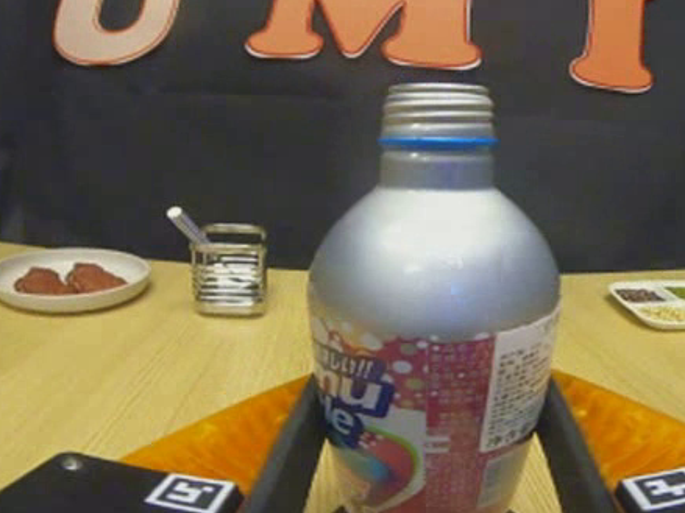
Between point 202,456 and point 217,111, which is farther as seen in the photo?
point 217,111

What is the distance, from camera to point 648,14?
564 mm

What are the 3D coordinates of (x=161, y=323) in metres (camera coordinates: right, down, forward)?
(-0.178, 0.078, 0.476)

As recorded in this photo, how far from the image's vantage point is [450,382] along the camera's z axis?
0.348 ft

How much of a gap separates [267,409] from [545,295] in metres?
0.078

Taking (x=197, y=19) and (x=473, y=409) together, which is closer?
(x=473, y=409)

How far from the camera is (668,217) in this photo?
26.06 inches

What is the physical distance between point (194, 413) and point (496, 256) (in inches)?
11.34

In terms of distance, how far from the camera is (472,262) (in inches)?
4.10

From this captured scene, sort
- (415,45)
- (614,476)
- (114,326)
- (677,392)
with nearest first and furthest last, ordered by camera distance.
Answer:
(614,476)
(677,392)
(114,326)
(415,45)

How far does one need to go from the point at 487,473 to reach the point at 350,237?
7.9 cm

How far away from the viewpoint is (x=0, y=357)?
348mm

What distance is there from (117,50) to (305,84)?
0.319m

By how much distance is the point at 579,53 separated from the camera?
1.978 ft

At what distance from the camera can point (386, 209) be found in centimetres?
11.4

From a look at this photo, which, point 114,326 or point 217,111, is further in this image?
point 217,111

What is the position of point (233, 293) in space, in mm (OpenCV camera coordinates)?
(-106, 43, 486)

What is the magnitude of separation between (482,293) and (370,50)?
0.626m

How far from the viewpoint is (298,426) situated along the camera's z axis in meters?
0.120

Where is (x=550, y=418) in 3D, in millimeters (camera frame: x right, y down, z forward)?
(52, 50, 121)

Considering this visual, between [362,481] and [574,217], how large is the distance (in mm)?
653

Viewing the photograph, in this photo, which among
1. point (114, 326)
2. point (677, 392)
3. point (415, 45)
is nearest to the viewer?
point (677, 392)

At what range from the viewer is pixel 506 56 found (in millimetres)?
620
